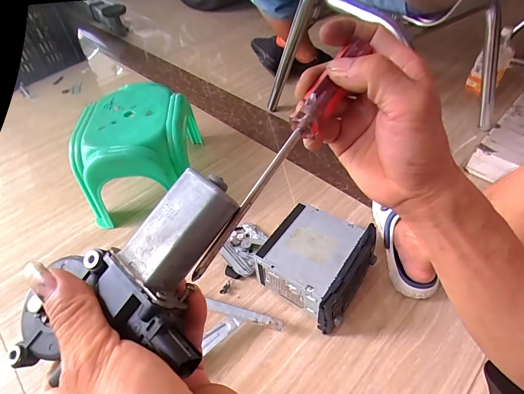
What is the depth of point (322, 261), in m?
0.588
